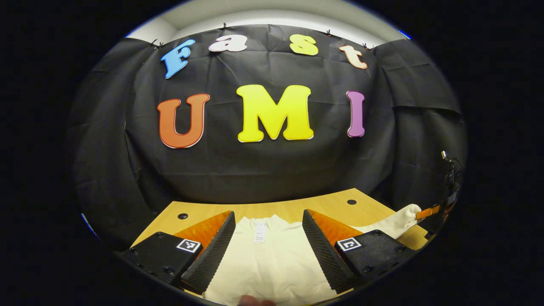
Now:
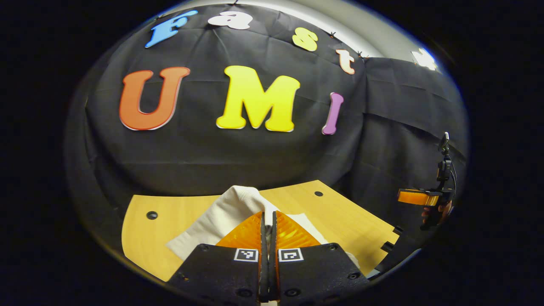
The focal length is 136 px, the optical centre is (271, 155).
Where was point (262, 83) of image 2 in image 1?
[272, 96]
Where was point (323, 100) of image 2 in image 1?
[341, 101]
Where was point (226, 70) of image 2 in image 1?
[237, 91]
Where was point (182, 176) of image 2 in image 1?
[213, 185]
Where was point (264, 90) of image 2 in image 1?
[276, 102]
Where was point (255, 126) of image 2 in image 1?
[273, 137]
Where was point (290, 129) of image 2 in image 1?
[311, 136]
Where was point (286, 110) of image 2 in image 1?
[302, 118]
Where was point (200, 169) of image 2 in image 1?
[229, 179]
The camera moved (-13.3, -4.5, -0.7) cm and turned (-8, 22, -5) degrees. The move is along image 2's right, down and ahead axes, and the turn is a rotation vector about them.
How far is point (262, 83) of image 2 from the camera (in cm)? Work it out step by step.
Match in image 1: (272, 96)
Lens distortion: too large to triangulate
Estimated depth ≈ 51.4 cm
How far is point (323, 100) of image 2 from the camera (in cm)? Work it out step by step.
Match in image 1: (341, 101)
Lens distortion: too large to triangulate
Estimated depth ≈ 68.0 cm
